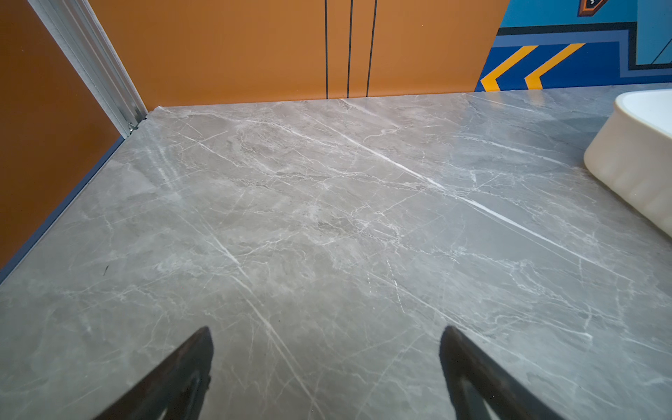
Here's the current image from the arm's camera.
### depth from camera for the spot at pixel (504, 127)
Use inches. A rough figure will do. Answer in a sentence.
The spot at pixel (504, 127) is at a depth of 14in.

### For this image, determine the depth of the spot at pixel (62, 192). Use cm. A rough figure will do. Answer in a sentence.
The spot at pixel (62, 192) lies at roughly 30cm from the camera.

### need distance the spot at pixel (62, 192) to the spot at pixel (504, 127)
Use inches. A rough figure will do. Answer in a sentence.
distance from the spot at pixel (62, 192) to the spot at pixel (504, 127) is roughly 24in

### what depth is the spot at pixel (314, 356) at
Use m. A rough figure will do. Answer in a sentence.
Measured from the camera, the spot at pixel (314, 356) is 0.16m away.

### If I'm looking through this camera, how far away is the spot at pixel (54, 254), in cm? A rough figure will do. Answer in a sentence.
The distance between the lens and the spot at pixel (54, 254) is 21cm.

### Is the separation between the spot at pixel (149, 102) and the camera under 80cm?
yes

